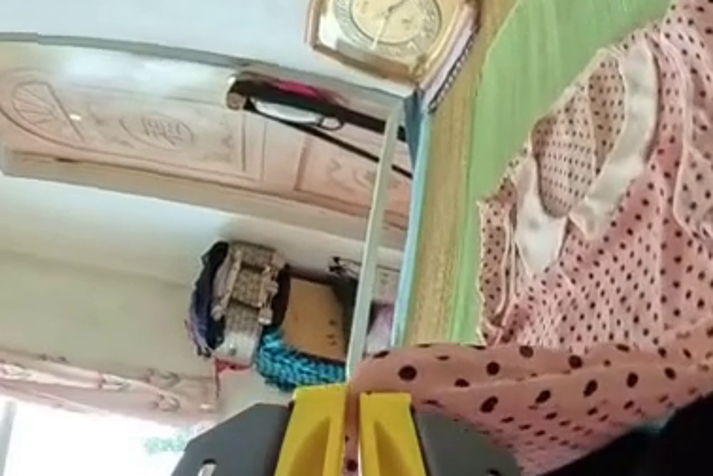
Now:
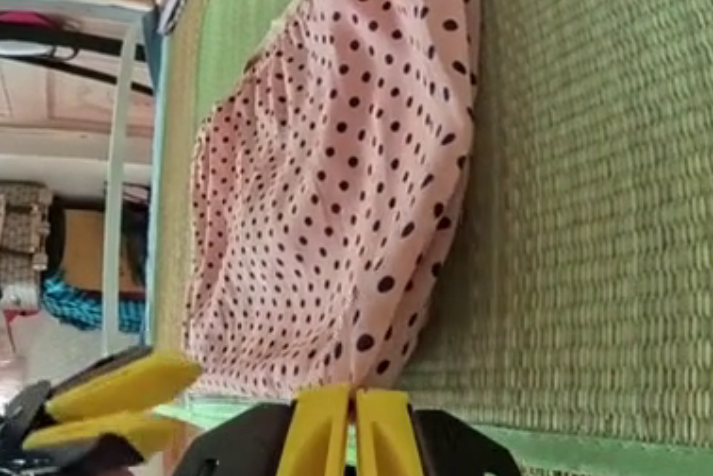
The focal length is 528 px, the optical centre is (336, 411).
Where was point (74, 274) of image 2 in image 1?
[292, 335]
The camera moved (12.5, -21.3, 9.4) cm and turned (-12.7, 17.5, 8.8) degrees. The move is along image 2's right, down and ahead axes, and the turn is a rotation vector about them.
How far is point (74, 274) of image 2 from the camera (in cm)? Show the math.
Match in image 1: (292, 335)
Lens distortion: too large to triangulate
Depth by eye ≈ 227.0 cm
